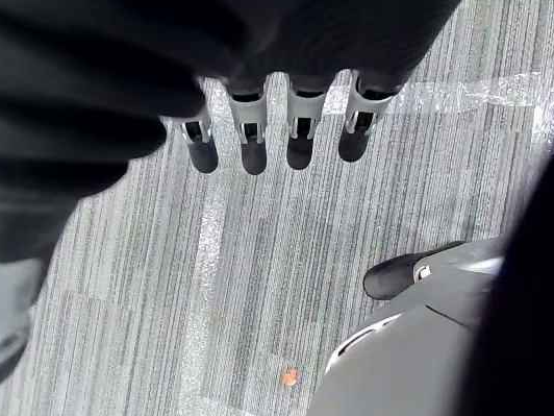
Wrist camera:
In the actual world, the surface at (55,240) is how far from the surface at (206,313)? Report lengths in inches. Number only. 22.4
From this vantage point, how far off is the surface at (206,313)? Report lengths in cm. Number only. 60.0
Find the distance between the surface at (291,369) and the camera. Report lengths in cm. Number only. 56.1
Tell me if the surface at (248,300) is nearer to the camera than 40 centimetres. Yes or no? No.
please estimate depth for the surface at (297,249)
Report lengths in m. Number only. 0.570
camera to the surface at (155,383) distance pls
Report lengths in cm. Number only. 61.3
